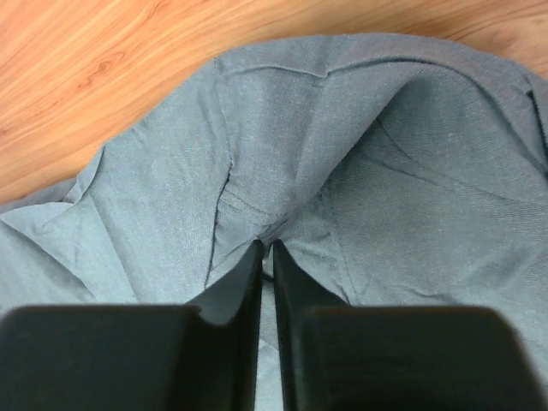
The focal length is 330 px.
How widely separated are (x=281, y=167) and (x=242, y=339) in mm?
97

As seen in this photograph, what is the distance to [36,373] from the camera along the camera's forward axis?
1.17 inches

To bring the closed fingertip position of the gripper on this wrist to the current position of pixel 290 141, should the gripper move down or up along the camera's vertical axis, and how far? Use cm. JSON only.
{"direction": "up", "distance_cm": 4.7}

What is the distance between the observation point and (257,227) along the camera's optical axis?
0.163m

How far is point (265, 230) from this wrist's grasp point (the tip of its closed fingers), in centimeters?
1.5

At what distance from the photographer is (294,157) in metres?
0.144

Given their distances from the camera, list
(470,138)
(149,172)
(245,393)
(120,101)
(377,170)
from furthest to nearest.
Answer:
1. (120,101)
2. (149,172)
3. (377,170)
4. (470,138)
5. (245,393)

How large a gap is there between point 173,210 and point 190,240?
0.066 feet

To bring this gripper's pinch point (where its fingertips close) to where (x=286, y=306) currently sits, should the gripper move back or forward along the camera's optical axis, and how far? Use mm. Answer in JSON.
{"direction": "back", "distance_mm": 70}

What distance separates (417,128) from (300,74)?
0.051 meters

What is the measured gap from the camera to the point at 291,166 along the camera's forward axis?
146mm

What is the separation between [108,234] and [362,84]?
197 millimetres

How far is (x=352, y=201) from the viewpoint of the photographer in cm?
15.2

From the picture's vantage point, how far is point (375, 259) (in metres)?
0.155

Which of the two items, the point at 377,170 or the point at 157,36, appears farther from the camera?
the point at 157,36

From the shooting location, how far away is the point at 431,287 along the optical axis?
0.485ft

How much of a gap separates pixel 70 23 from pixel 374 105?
21.6 cm

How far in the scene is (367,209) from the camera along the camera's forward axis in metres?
0.150

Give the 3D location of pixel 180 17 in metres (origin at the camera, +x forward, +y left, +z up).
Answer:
(0.187, 0.051, 0.106)

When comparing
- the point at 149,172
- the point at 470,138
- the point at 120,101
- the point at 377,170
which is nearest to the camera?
the point at 470,138

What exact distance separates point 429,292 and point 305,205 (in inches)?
2.70

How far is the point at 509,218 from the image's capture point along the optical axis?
126 mm

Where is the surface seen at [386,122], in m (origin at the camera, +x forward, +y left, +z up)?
(0.134, -0.047, 0.033)

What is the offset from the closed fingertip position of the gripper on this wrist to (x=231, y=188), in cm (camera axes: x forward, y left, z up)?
(1.6, 1.8, 2.8)

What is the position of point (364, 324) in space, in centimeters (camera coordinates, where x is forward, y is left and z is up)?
(3.2, -0.9, -1.2)

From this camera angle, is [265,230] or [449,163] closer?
[449,163]

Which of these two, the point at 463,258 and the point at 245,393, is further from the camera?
the point at 463,258
